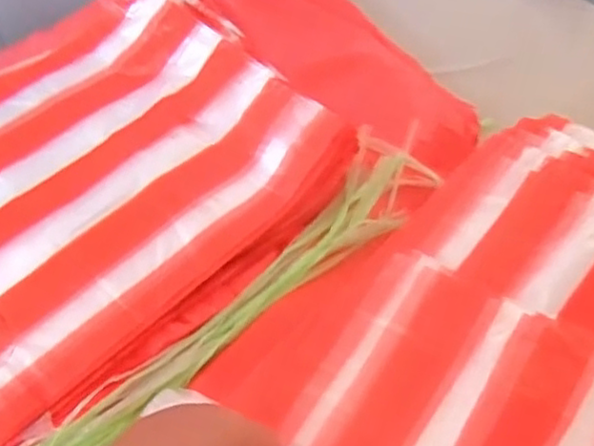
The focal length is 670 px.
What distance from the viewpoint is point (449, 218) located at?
0.548 meters

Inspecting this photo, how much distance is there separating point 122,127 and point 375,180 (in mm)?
225

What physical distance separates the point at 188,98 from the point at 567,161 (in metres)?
0.316

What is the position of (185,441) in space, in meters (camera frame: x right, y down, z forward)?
(-0.061, 0.120, 0.357)

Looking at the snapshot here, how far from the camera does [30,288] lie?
1.633 ft

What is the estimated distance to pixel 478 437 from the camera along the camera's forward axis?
45.6 centimetres

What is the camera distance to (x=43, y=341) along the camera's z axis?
485 millimetres

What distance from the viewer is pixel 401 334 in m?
0.493

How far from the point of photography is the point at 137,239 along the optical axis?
1.745 ft

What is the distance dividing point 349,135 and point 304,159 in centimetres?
4.1

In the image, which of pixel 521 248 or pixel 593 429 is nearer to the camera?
pixel 593 429

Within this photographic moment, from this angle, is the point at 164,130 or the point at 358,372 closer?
the point at 358,372

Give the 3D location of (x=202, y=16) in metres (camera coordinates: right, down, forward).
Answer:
(-0.094, -0.200, 0.655)

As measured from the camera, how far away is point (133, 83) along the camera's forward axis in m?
0.629

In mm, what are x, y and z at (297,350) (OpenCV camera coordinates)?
(-1, 94, 499)

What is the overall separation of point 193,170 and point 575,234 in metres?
0.294

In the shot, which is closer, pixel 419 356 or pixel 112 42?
pixel 419 356

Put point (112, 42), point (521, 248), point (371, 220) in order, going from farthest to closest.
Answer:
point (112, 42)
point (371, 220)
point (521, 248)

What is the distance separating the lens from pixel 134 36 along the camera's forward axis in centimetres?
65.1

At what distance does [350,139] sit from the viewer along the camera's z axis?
0.569 meters

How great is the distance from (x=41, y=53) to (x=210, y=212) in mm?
268

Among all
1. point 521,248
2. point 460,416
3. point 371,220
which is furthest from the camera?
point 371,220

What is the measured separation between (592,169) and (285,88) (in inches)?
9.79
